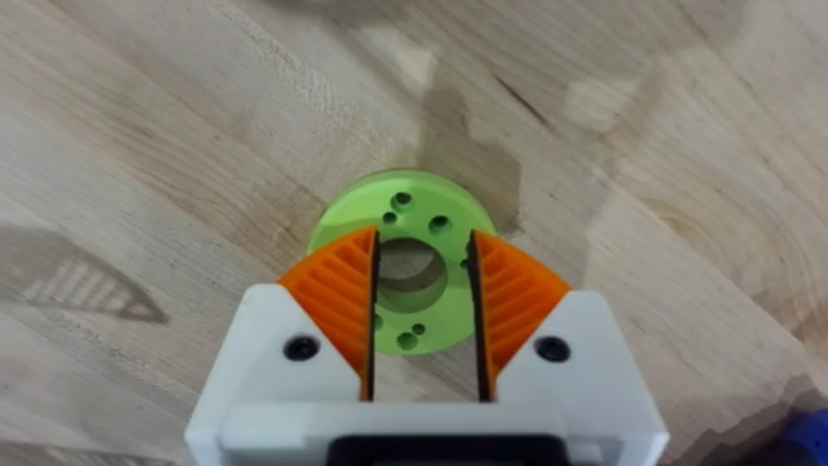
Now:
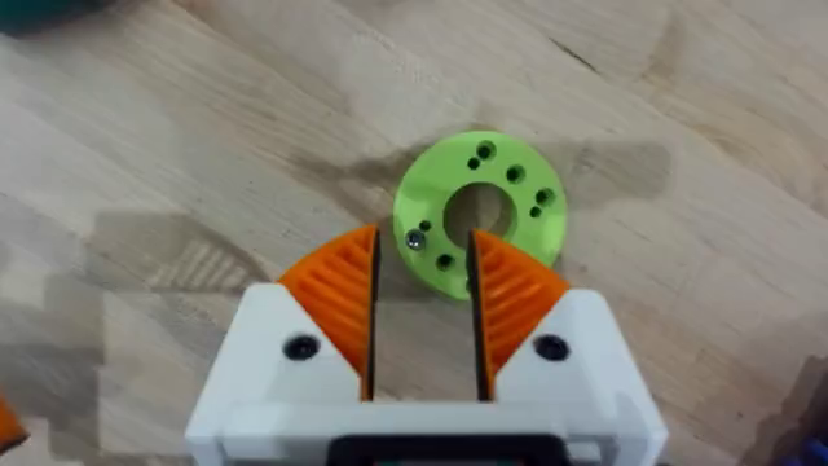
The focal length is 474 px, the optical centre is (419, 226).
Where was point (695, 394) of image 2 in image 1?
hidden
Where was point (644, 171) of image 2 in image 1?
[580, 242]
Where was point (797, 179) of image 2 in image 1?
[746, 268]
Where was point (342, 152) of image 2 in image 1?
[233, 183]
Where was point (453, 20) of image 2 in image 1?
[376, 36]
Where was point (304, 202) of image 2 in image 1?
[191, 233]
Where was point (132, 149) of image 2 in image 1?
out of view
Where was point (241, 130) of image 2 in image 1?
[111, 144]
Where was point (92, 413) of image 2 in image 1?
out of view
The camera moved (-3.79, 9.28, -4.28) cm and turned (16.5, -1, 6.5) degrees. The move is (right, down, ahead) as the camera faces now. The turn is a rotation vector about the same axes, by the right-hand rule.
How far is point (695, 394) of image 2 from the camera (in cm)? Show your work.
In image 1: hidden, so can't triangulate
Depth ≈ 26.8 cm
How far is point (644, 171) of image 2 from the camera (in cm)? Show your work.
In image 1: (580, 242)
Lens distortion: small
Corrected for the turn = (580, 242) rotated by (-16.5, 1, -6.5) degrees = (606, 364)
Shift in y = 364 - 171 = 193 px
Pixels from centre = 364 - 226 = 138 px
Depth = (focal length · move down - pixels from centre · move ahead) / shift = (474 · 9.28 - 138 · (-4.28)) / 193 = (4398.72 - (-590.64)) / 193 = 4989.36 / 193 = 25.9 cm
